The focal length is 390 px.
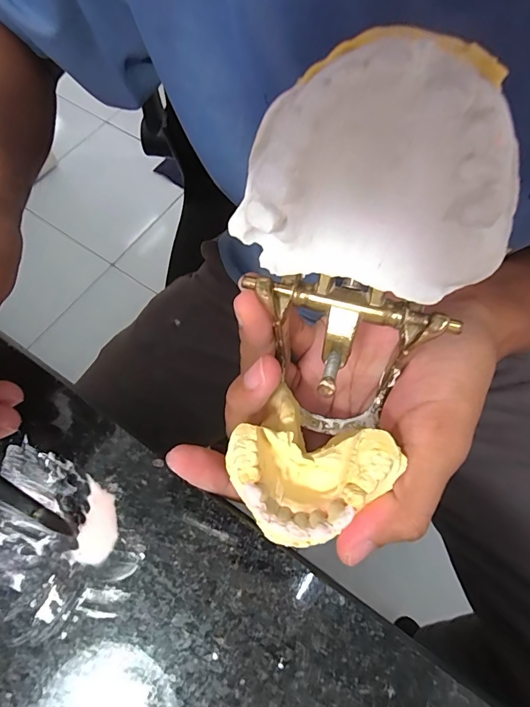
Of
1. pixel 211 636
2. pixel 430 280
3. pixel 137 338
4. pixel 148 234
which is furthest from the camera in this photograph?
pixel 148 234

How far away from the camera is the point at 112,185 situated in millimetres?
1127

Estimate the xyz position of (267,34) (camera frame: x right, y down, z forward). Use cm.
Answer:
(0.2, -16.5, 20.1)

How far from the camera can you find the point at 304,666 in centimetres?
13.2

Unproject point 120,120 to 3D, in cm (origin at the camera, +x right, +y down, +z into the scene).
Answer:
(-40.5, -65.5, 109.9)

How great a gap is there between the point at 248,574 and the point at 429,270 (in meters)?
0.12

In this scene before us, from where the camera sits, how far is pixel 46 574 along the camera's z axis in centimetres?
14.2

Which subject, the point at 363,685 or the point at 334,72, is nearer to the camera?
the point at 334,72

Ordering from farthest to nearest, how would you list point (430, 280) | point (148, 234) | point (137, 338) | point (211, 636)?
point (148, 234) > point (137, 338) > point (211, 636) > point (430, 280)

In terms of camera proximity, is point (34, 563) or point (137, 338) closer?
point (34, 563)

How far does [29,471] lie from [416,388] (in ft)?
0.50

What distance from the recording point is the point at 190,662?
0.435ft

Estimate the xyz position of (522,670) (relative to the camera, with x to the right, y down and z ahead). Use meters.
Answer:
(0.181, 0.222, 0.277)

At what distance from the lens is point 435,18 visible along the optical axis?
6.02 inches

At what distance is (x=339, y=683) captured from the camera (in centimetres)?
13.1

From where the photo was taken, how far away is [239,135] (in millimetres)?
259

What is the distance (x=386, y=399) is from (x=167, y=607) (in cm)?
11.2

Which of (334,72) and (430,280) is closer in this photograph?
(334,72)

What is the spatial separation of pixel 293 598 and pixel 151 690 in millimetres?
53

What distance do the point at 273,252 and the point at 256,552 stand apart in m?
0.11

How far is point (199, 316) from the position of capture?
467mm

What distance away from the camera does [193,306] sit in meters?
0.47

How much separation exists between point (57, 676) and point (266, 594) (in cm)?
7.2
